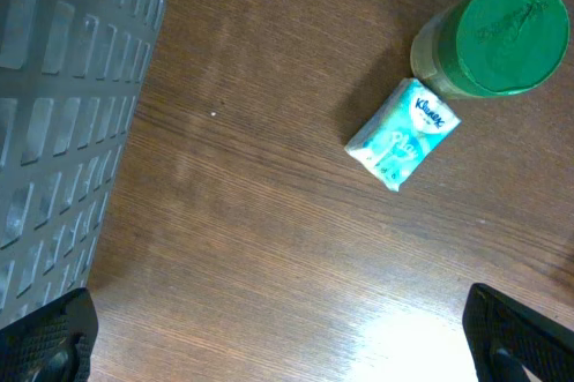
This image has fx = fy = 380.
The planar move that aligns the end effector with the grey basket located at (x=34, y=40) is 0.08 metres to the left and 0.06 metres up.
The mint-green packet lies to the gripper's right.
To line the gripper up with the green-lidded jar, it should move 0.12 metres to the right and 0.04 metres up.
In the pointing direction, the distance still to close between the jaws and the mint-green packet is 0.19 metres.
